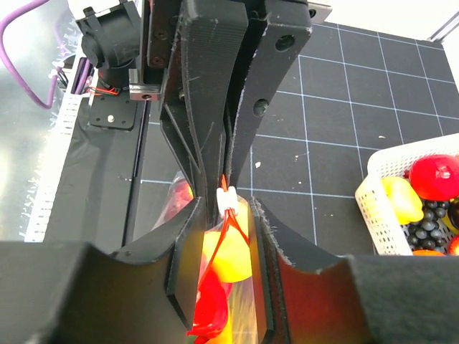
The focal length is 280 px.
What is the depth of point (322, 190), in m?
0.497
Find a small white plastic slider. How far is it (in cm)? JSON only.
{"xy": [226, 200], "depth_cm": 15.1}
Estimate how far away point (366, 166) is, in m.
0.534
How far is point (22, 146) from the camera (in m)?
0.421
